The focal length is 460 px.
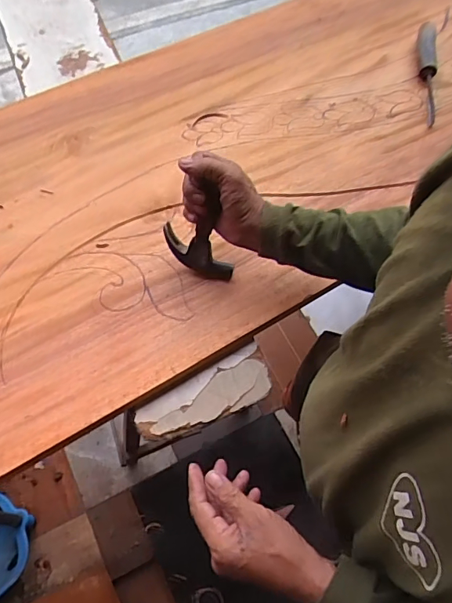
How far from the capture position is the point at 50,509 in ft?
4.45

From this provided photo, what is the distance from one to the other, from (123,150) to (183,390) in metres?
0.43

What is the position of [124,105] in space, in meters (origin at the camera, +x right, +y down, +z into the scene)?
(-0.181, -0.351, 0.831)

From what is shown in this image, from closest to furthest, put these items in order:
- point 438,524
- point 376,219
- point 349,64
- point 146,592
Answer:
point 438,524
point 376,219
point 349,64
point 146,592

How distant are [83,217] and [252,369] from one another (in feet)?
1.15

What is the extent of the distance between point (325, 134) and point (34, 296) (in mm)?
541

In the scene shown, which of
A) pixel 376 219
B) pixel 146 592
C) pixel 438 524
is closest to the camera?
pixel 438 524

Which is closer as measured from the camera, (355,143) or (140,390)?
(140,390)

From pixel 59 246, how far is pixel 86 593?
90.7cm

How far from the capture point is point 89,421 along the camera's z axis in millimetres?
578

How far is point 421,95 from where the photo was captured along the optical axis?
826 mm

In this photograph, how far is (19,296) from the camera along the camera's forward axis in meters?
0.66

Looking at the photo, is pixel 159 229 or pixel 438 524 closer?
pixel 438 524

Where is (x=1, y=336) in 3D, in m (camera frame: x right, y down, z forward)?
(-0.304, 0.048, 0.626)

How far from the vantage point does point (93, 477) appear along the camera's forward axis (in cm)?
140.5

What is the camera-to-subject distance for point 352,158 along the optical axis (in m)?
0.77

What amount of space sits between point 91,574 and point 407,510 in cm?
115.5

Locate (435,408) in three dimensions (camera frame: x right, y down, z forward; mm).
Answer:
(131, 66, 284)

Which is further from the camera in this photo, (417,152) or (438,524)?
(417,152)

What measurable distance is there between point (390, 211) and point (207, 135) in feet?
1.25

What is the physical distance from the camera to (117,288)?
2.169 ft

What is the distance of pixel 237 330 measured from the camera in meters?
0.63

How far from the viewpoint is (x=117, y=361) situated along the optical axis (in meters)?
0.61
